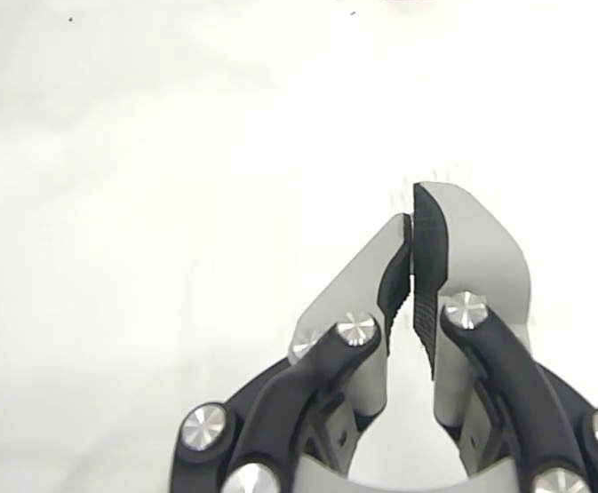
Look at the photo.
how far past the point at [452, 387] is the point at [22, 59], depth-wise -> 21.1 cm
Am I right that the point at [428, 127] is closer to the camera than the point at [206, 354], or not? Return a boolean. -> False
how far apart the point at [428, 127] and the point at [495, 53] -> 9.0 cm
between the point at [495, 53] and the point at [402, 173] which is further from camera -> The point at [495, 53]
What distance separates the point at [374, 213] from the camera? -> 22.2 cm
